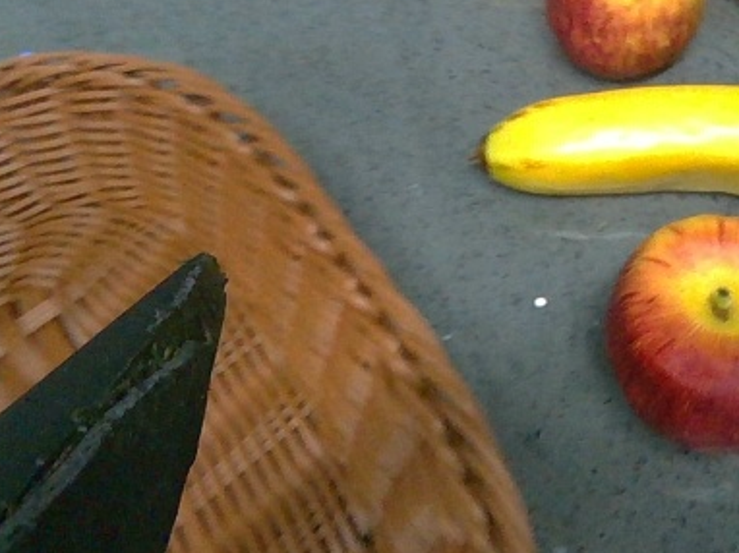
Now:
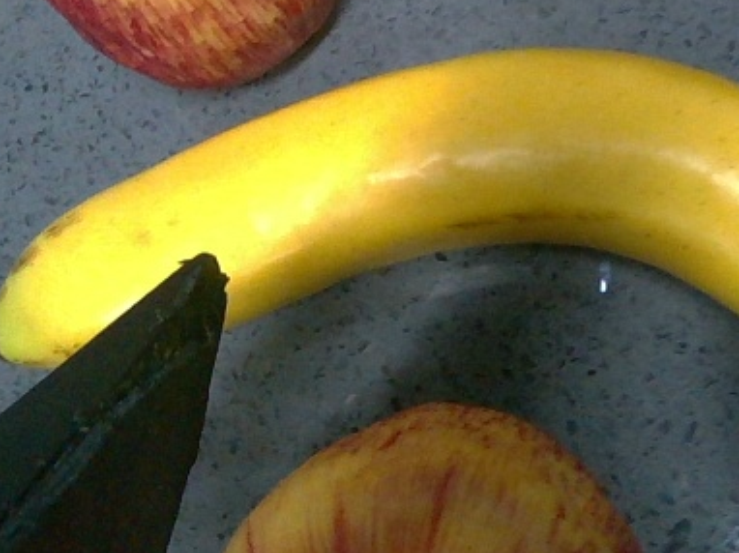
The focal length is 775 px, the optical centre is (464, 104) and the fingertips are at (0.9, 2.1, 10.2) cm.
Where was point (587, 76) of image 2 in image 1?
out of view
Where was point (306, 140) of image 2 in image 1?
[683, 101]
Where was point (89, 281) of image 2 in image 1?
[557, 133]
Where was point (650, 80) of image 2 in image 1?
out of view
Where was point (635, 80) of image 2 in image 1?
out of view
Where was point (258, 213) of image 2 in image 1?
[649, 128]
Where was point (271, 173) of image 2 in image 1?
[661, 111]
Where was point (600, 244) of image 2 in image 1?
out of view
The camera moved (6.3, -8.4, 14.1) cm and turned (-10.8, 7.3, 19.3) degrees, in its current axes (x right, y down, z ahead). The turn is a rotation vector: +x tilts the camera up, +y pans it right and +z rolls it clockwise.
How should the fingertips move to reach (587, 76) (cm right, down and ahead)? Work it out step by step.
Same point in image 1: out of view, so can't triangulate
Estimated depth: about 14.9 cm
Right of the camera = (x - centre x) * depth / focal length = (587 - 464) * 14.9 / 775 = 2.4 cm
Down from the camera = (y - centre y) * depth / focal length = (76 - 104) * 14.9 / 775 = -0.5 cm
From the fingertips = (right, down, depth) - fingertips = (2.4, -0.5, 14.9) - (0.9, 2.1, 10.2) = (1.5, -2.6, 4.7) cm
Between the fingers? no
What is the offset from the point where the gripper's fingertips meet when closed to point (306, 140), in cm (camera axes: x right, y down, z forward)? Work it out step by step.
Same point in image 1: (683, 101)
Lens distortion: small
Without the rotation = (683, 101) rotated by (10.8, -7.3, -19.3) degrees = (548, -99)
Disparity in x = 548 - 306 = 242 px
Pixels from centre = 548 - 464 = 84 px
Depth = (focal length * move right - pixels from centre * move ahead) / disparity = (775 * 6.3 - 84 * 14.1) / 242 = (4882.5 - 1184.4) / 242 = 3698.1 / 242 = 15.3 cm
Right of the camera = (x - centre x) * depth / focal length = (306 - 464) * 15.3 / 775 = -3.1 cm
Down from the camera = (y - centre y) * depth / focal length = (140 - 104) * 15.3 / 775 = 0.7 cm
From the fingertips = (right, down, depth) - fingertips = (-3.1, 0.7, 15.3) - (0.9, 2.1, 10.2) = (-4.0, -1.4, 5.1) cm
Between the fingers? no
